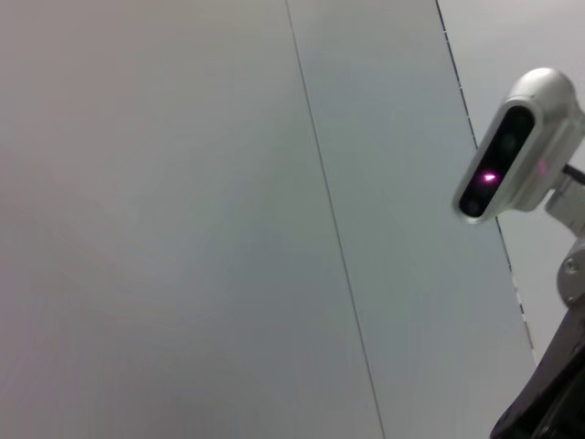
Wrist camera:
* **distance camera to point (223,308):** 18.7 inches.
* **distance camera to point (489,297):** 32.3 inches.
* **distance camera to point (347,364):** 22.3 inches.
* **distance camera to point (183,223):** 18.4 inches.
